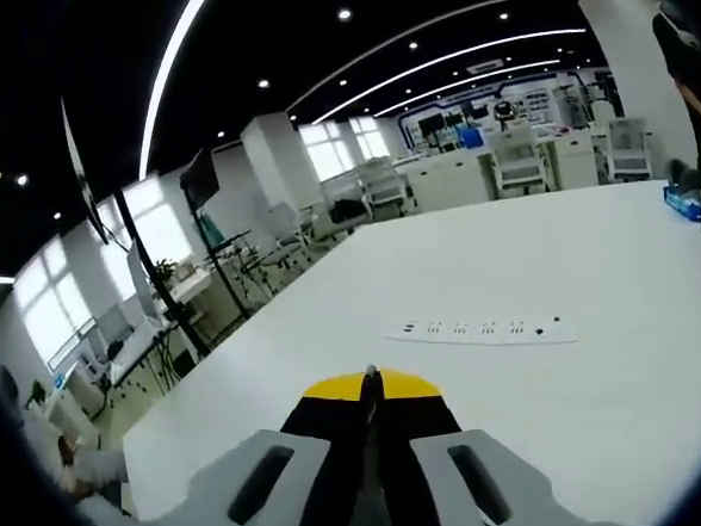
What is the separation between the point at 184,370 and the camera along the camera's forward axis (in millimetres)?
1734

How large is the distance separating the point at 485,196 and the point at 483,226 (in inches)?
76.55

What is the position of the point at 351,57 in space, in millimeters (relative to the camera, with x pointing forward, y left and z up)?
(3066, 45, 3313)

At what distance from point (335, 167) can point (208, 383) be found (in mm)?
5680

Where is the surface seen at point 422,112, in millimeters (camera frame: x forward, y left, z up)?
(5341, -1777, 3800)

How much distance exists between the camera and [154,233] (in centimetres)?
340.9

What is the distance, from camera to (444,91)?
4770 millimetres

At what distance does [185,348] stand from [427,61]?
5.669 m

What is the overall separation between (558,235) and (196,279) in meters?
2.502

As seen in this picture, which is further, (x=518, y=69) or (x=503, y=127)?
(x=518, y=69)

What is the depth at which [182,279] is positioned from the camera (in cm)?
248.4

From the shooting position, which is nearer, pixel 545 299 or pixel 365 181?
pixel 545 299

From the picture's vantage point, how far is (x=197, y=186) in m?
1.568

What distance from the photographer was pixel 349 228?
275.0 centimetres

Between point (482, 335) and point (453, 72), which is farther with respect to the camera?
point (453, 72)

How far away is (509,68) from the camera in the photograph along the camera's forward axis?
358.7cm

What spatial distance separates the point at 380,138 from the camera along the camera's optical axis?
229.65 inches
